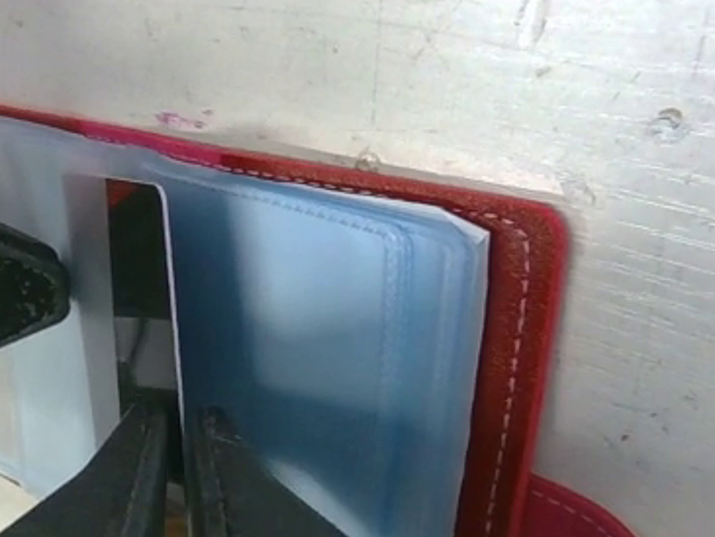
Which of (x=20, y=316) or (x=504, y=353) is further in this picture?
(x=20, y=316)

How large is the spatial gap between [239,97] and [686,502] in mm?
91

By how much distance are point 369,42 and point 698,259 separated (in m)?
0.053

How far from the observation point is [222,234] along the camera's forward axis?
0.147 metres

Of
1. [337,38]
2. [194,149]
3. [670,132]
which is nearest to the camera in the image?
[670,132]

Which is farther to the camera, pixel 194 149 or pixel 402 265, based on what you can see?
pixel 194 149

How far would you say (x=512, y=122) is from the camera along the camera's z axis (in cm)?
12.0

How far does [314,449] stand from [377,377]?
0.071 ft

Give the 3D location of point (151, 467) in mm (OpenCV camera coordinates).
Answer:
(-28, 27, 113)

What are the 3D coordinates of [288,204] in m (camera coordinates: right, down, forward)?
(-0.011, -0.010, 0.135)

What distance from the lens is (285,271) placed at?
0.140 meters

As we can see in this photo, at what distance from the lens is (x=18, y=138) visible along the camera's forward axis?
17.9cm

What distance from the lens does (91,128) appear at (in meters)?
0.169

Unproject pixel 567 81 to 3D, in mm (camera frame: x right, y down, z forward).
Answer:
(25, -23, 115)

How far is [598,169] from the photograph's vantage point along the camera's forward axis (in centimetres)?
11.6

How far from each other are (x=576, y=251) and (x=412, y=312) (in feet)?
0.077

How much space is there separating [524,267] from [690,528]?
0.041 m

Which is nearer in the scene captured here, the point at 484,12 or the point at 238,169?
the point at 484,12

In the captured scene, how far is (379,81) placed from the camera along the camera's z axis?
0.426 ft

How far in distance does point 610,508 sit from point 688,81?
0.059 m

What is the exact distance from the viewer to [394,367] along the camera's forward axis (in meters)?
0.131

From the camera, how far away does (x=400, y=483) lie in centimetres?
13.6

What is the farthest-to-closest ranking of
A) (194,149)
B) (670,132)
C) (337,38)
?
(194,149) → (337,38) → (670,132)
